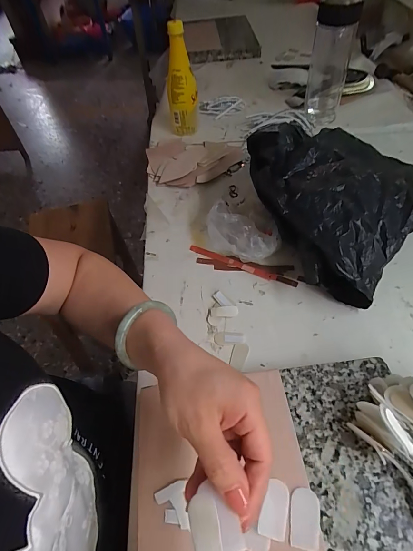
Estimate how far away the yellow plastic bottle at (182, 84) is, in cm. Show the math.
Endpoints: (180, 20), (179, 135)
Actual size ≈ 24.2 cm
Apparent size = √((180 - 179)² + (135 - 20)²) = 115 px
Focal length ≈ 320 px
Depth = focal length · actual size / apparent size = 320 · 24.2 / 115 = 67.3 cm
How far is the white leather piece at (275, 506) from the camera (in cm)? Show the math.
Endpoints: (278, 479), (270, 539)
Actual size ≈ 5.3 cm
Apparent size = √((278 - 270)² + (539 - 479)²) = 61 px
Depth = focal length · actual size / apparent size = 320 · 5.3 / 61 = 27.8 cm
